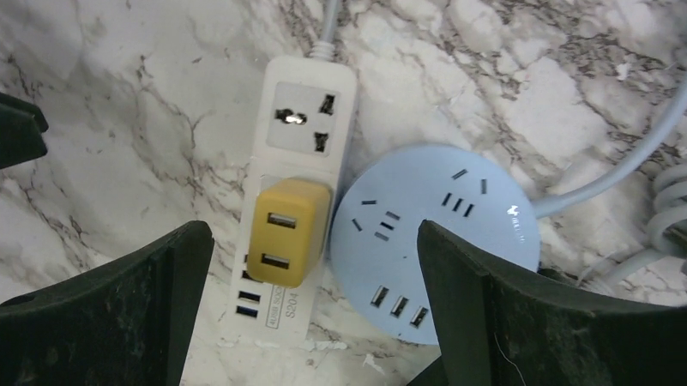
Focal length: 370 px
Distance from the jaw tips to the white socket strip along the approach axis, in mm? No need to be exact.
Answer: 74 millimetres.
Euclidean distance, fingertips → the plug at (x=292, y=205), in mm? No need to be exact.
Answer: 13 millimetres.
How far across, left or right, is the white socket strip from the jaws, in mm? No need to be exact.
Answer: Left: 3 millimetres.
